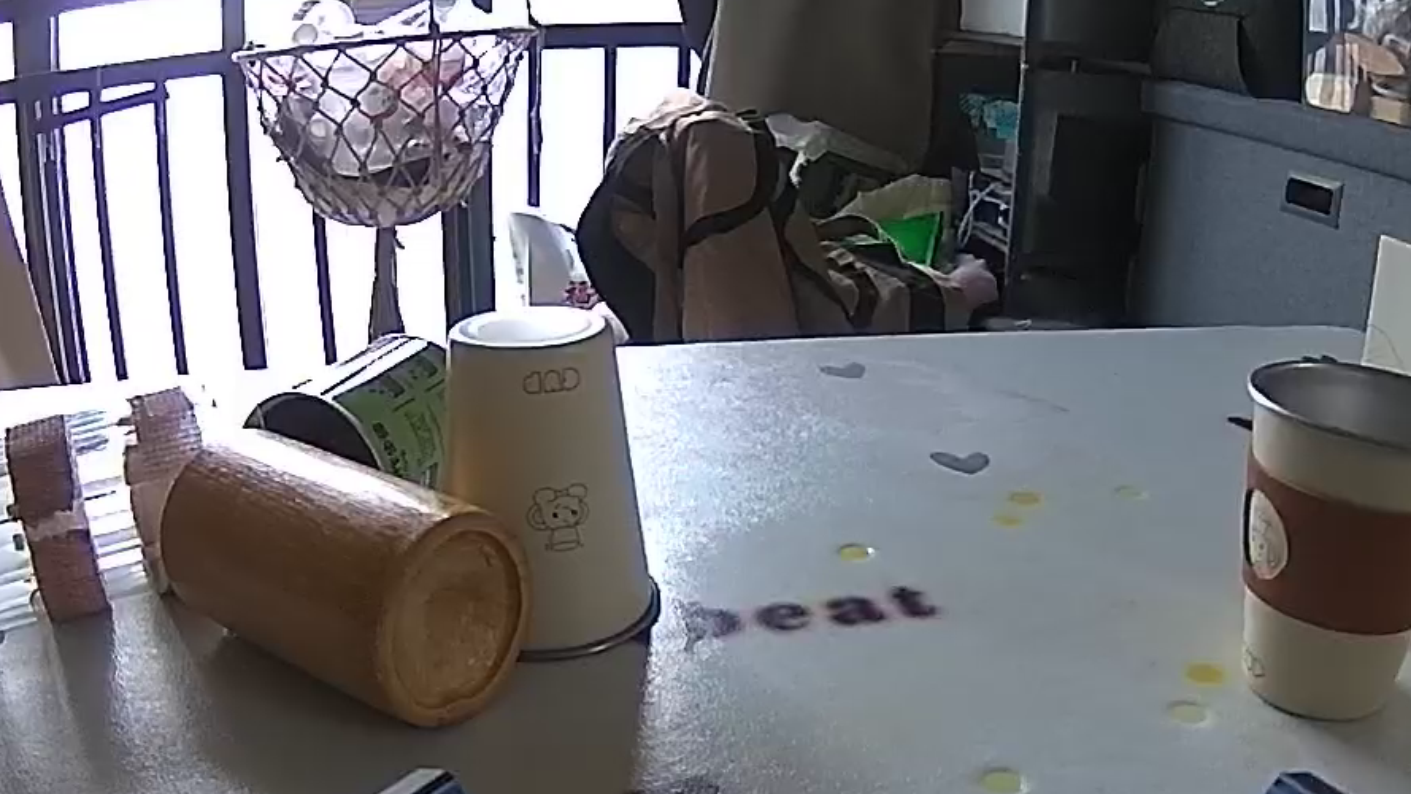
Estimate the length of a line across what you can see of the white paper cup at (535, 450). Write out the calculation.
True size: about 11.9 cm
Edges: (515, 305), (565, 657)
Apparent size = sqrt((565 - 515)^2 + (657 - 305)^2) = 356 px
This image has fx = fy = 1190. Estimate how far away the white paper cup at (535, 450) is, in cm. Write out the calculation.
Depth = focal length * true size / apparent size = 1190 * 11.9 / 356 = 39.8 cm
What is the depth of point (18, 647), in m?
0.356
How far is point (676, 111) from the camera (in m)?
1.188
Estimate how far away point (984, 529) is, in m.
0.497
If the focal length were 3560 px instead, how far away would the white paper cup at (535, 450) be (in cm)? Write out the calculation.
Depth = focal length * true size / apparent size = 3560 * 11.9 / 356 = 119.0 cm
